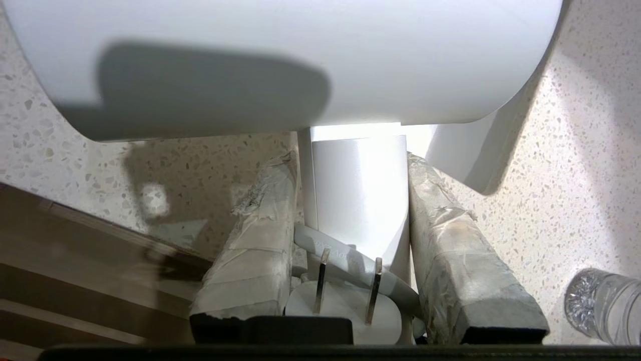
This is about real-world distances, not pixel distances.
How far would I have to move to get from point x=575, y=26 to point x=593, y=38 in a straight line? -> about 2.7 centimeters
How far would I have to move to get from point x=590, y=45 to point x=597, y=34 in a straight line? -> about 1.6 centimeters
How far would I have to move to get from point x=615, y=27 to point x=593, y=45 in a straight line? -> about 4.0 centimeters
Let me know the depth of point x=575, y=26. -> about 33.2 centimeters
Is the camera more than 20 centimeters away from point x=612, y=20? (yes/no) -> yes
